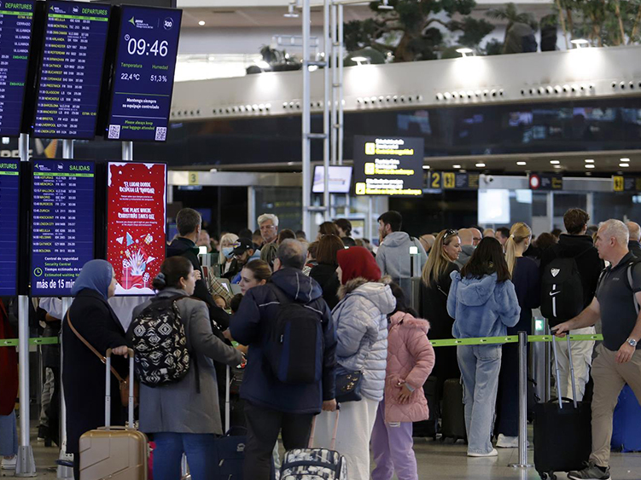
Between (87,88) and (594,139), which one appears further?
(594,139)

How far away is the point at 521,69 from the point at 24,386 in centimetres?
2641

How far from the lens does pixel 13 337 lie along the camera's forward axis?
17.4m

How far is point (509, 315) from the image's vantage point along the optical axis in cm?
1799

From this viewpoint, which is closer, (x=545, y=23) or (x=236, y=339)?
(x=236, y=339)

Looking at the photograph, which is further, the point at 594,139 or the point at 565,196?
the point at 565,196

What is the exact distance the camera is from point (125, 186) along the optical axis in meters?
16.2

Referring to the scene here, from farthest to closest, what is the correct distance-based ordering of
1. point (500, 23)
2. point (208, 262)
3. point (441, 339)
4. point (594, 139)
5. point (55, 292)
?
point (500, 23)
point (594, 139)
point (208, 262)
point (441, 339)
point (55, 292)

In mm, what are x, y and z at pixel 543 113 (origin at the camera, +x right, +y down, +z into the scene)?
(3627, -2057, 41763)

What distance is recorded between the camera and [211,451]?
13.6 metres

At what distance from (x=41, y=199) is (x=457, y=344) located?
387cm

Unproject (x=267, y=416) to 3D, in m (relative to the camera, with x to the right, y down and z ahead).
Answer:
(-0.27, 0.90, 13.04)

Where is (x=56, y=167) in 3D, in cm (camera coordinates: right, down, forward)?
(-162, -45, 1576)

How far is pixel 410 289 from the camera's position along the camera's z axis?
21490mm

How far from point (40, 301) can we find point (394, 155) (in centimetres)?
1939

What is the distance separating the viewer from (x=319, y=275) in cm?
1608

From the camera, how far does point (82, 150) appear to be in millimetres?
48223

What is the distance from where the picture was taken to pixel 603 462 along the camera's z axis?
16107 mm

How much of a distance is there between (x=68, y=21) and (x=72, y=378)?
3.05m

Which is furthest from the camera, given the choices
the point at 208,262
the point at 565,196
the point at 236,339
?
the point at 565,196

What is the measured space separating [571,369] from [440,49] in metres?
36.3

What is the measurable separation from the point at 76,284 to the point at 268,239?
34.3ft

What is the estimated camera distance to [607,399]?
15848 millimetres
